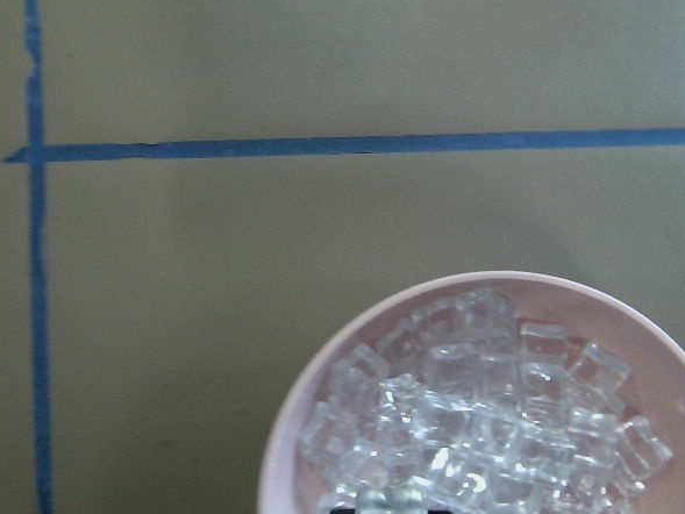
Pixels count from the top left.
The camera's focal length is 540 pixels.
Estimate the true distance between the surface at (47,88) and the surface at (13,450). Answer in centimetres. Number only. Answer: 21.4
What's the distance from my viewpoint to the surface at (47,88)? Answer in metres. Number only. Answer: 0.317
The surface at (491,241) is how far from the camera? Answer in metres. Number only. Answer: 0.320
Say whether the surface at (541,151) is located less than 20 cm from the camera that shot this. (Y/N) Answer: N
